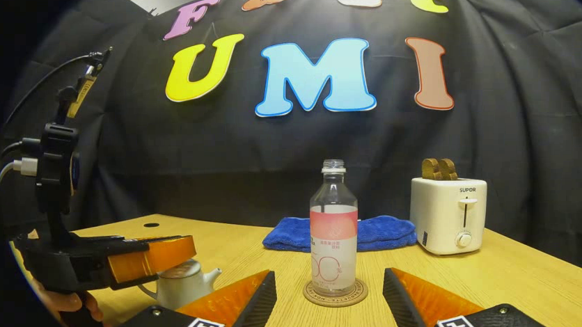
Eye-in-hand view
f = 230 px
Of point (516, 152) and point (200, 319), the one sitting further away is point (516, 152).
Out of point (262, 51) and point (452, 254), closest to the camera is point (452, 254).
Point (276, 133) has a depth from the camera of 65.2 cm.
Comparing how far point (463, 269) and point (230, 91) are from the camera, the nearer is point (463, 269).
